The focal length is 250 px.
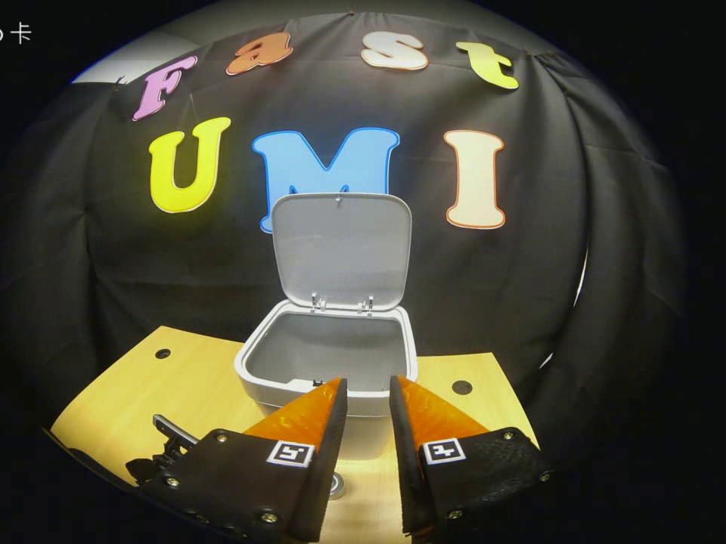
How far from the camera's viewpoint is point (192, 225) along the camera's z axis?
0.539m

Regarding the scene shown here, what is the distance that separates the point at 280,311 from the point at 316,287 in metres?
0.071

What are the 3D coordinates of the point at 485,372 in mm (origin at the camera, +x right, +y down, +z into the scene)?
(343, 320, 570)

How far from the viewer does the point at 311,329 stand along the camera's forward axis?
0.392 m

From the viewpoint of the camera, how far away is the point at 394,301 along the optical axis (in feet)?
1.228

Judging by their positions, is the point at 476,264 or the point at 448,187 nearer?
the point at 448,187

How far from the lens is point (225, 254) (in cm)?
58.0

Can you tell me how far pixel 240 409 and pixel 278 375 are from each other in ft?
0.745

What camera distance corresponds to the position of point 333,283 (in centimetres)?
36.3

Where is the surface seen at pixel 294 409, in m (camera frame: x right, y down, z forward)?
(-0.035, 0.078, 0.101)

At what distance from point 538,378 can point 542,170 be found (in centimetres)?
80.0

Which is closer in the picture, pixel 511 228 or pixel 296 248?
pixel 296 248

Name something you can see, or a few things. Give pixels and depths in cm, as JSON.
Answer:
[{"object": "open garbage bin", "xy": [329, 363], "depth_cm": 42.8}]

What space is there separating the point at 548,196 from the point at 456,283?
41.8cm

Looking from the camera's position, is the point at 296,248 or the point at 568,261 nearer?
the point at 296,248

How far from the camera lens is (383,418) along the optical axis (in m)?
0.225

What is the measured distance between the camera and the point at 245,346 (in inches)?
10.33

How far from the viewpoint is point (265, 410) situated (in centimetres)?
23.5
